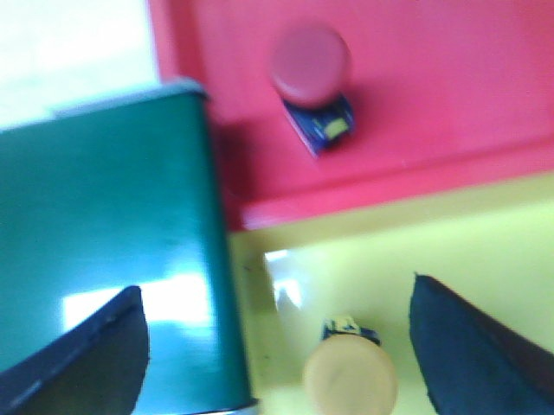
> Measuring in pixels up from the bottom edge of the photo, is the yellow button at (349,372) at a lesser height than the red button at (310,60)?
Options: no | yes
yes
> Trimming one side off the image so that the part of the yellow tray at (483,238) is cut out, which side goes, the right or left?
Options: left | right
right
